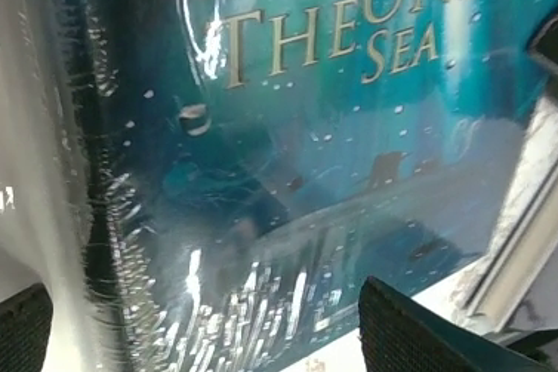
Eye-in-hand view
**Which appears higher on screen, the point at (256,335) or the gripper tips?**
the gripper tips

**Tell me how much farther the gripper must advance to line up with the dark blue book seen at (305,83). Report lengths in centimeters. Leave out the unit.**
2.0

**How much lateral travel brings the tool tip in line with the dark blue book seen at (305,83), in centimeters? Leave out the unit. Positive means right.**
+2.3

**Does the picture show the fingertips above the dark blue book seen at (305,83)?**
no

